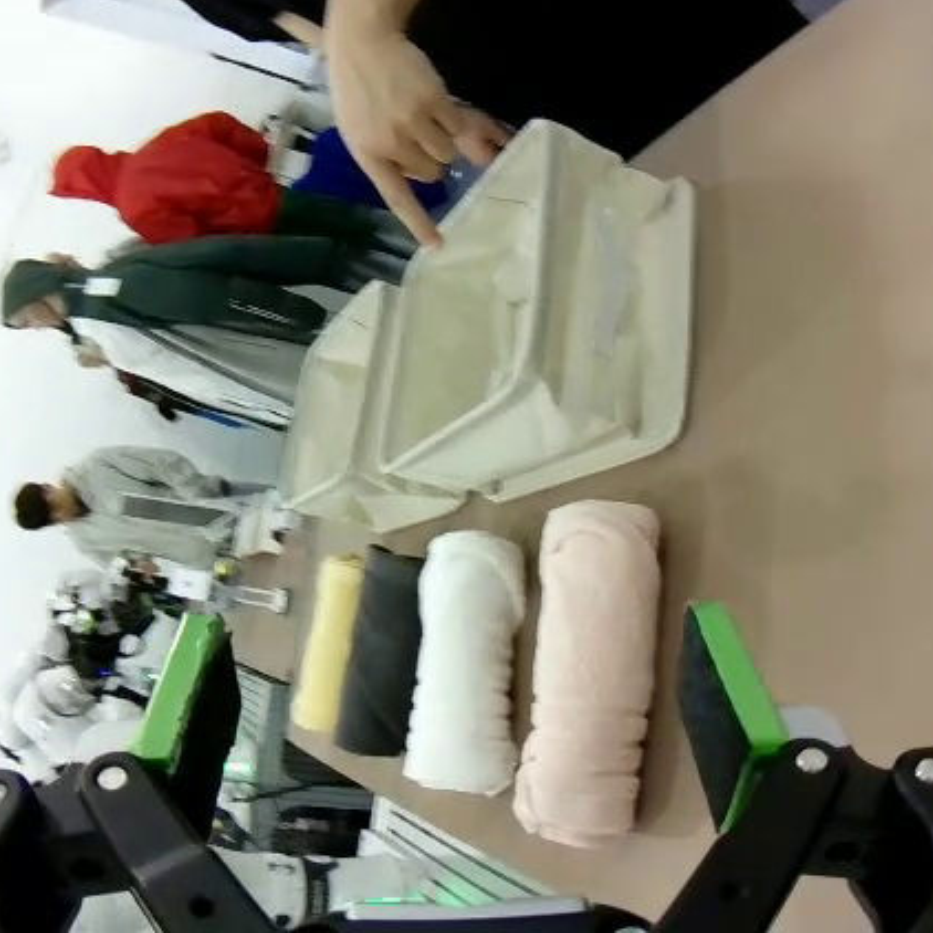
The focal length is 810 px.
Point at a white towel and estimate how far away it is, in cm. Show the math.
Position in the image: (474, 578)
Opposite edges: (458, 790), (480, 534)
Span in pixels = √((480 − 458)² + (790 − 534)²) = 257 px
Real span ≈ 20.3 cm
Depth = focal length × real span ÷ span in pixels = 810 × 20.3 ÷ 257 = 64.0 cm
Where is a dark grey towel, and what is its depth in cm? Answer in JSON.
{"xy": [374, 706], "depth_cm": 76.2}
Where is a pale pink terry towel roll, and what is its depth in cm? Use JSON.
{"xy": [600, 578], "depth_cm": 47.6}
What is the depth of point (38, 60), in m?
3.30
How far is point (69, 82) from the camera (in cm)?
345.1
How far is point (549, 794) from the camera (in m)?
0.46
